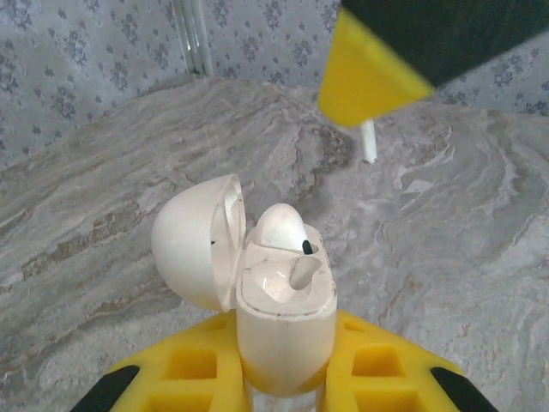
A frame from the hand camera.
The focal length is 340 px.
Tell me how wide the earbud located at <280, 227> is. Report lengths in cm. 1.2 cm
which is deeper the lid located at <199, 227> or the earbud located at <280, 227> the earbud
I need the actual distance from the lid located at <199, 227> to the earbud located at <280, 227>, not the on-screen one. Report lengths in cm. 2.6 cm
